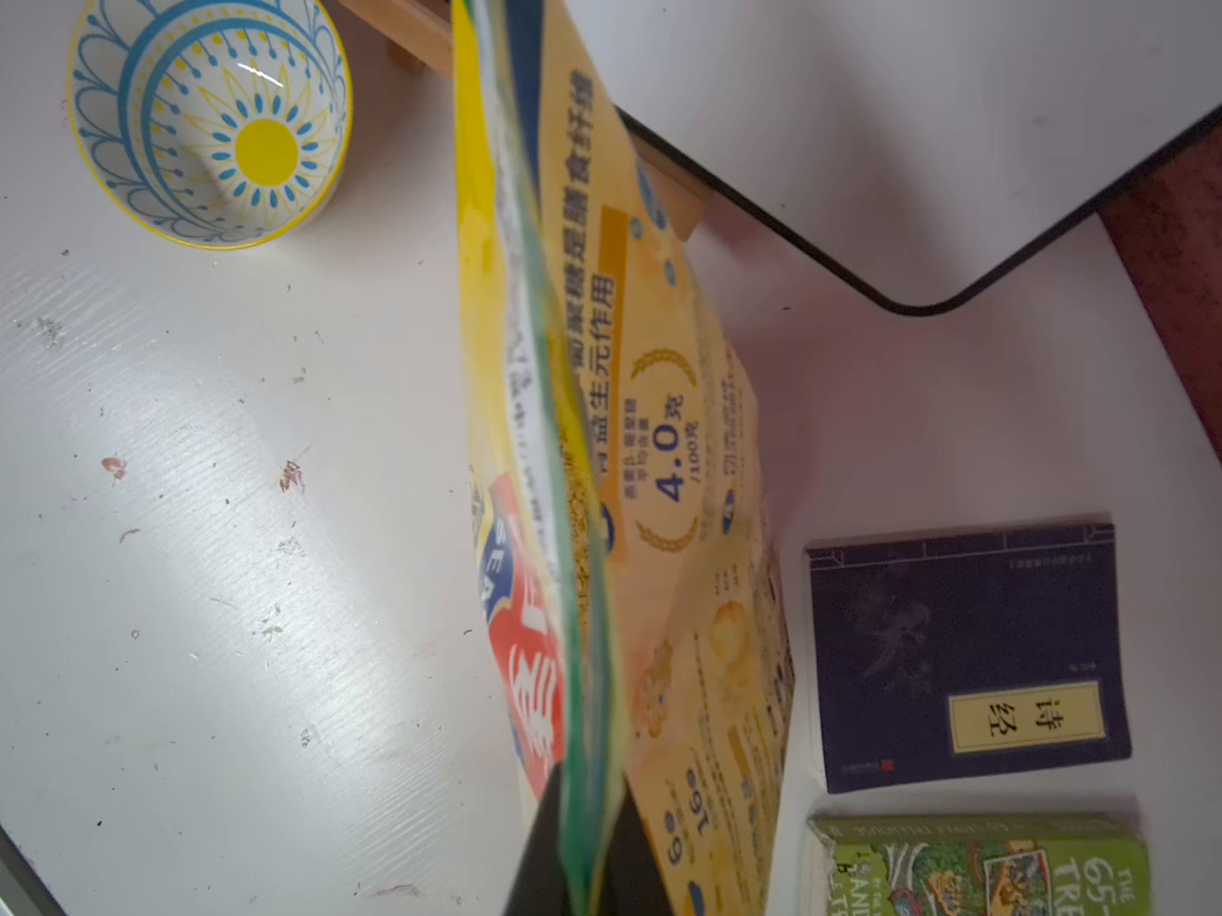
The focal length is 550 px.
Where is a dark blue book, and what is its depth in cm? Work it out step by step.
Location: (967, 627)
Edges: (817, 669), (1118, 644)
Span in the image = √((1118 - 817)² + (669 - 644)²) = 302 px
True span ≈ 18.4 cm
Depth = focal length × true span / span in the image = 550 × 18.4 / 302 = 33.5 cm
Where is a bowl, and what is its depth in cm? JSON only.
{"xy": [205, 90], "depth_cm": 27.6}
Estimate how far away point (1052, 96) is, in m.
0.182
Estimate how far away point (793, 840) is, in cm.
33.1
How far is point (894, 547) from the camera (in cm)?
31.9
